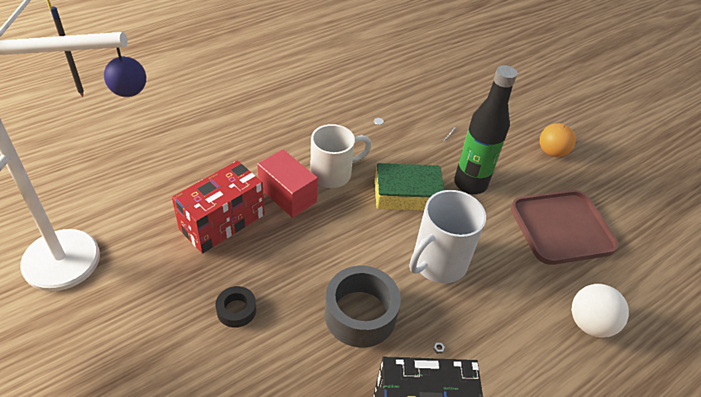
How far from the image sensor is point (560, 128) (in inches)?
41.18

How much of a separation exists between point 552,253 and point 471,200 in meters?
0.18

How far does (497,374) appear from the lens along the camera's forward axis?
78.2cm

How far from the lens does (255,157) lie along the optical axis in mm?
1022

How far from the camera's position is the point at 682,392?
78.4 centimetres

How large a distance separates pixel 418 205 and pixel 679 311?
0.42 meters

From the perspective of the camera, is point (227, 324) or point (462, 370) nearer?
point (462, 370)

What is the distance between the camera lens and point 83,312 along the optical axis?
79.9 centimetres

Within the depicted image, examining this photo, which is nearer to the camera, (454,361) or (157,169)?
(454,361)

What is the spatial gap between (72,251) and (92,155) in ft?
0.70

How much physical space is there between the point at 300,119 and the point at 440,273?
41.8 cm

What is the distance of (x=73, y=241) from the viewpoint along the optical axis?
0.86 m

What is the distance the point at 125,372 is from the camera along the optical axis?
747 mm

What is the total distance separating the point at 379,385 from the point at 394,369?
41 millimetres

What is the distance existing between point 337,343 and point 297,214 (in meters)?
0.23

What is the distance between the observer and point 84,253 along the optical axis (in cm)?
84.6

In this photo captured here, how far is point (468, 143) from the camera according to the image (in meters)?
0.94

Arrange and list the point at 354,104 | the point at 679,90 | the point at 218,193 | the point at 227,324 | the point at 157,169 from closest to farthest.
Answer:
the point at 227,324
the point at 218,193
the point at 157,169
the point at 354,104
the point at 679,90

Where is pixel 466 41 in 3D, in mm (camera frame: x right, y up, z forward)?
(260, 351, 1316)

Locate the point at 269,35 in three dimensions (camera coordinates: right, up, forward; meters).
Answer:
(-0.177, 0.355, 1.277)

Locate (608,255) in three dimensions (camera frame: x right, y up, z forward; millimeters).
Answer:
(408, -91, 931)

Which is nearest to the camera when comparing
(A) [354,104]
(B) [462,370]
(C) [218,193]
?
(B) [462,370]

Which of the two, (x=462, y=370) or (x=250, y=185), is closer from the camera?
(x=462, y=370)
